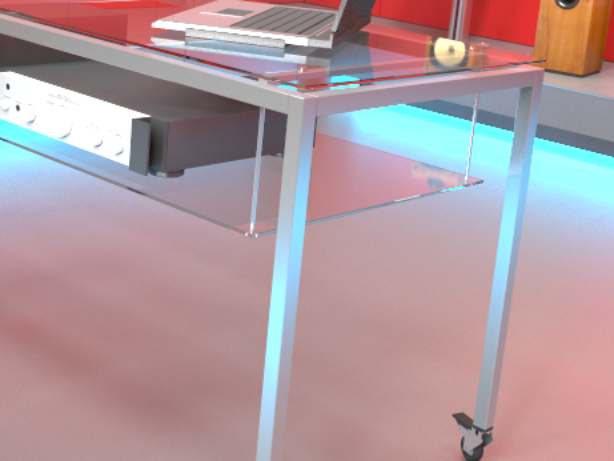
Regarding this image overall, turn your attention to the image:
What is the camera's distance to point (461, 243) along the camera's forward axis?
319 centimetres

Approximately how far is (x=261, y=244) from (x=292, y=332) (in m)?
1.50

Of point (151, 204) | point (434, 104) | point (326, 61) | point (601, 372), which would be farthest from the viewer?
point (434, 104)

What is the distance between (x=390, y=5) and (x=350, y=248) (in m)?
2.86

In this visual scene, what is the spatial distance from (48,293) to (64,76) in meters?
0.75

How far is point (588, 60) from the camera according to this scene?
4.49m

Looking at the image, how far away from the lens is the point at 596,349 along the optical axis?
2.56m

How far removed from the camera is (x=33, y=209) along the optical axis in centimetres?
310

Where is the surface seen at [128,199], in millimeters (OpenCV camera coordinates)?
(-498, -88, 3277)

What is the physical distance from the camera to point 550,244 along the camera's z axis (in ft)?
10.7

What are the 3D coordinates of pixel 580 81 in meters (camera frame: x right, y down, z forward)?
(1.01, -0.55, 4.39)

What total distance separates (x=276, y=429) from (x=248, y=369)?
0.74 m

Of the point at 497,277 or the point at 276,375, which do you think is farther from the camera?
the point at 497,277

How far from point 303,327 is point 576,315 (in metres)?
0.67

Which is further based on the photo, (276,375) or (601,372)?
(601,372)

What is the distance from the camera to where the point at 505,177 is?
3919 mm

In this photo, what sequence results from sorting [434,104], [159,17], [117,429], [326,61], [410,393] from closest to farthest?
[326,61] < [159,17] < [117,429] < [410,393] < [434,104]

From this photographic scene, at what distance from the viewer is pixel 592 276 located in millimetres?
3027

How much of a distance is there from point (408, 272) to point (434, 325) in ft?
1.11

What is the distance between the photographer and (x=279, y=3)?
5.91 m

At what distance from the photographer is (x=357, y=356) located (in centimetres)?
240

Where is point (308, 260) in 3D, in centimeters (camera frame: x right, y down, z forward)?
(0, 7, 293)

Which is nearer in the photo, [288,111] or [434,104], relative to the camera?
[288,111]
